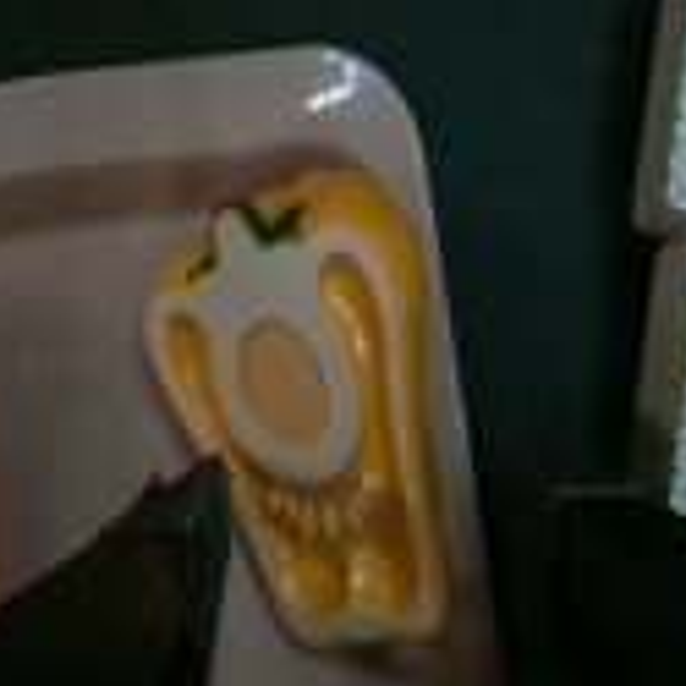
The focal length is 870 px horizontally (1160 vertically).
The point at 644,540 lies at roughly 10 cm from the camera.
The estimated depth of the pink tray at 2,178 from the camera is 15 cm.
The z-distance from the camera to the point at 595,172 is 17 cm.
